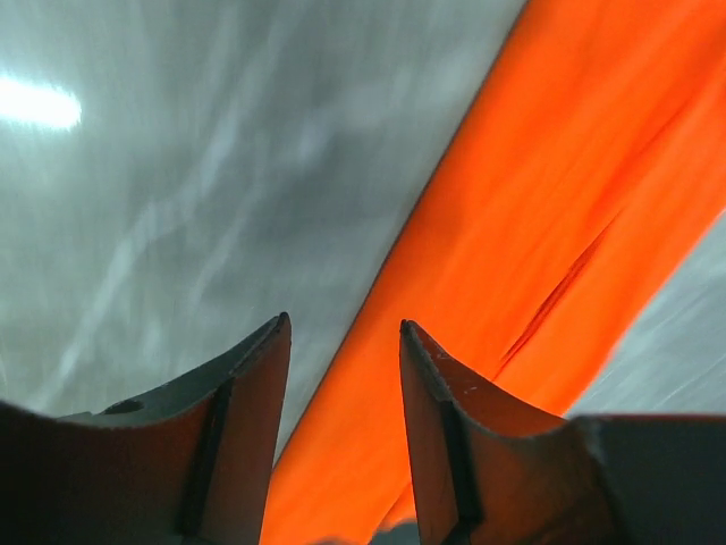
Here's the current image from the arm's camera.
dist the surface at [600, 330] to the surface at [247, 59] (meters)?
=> That's roughly 0.284 meters.
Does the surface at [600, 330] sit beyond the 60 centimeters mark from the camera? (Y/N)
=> N
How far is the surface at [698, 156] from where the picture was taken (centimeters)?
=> The camera is 24.3 centimeters from the surface at [698, 156].
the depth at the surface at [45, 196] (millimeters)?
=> Roughly 145 millimeters.
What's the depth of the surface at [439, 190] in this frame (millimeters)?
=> Estimated at 198 millimeters.
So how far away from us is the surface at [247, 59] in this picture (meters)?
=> The depth is 0.144 meters.
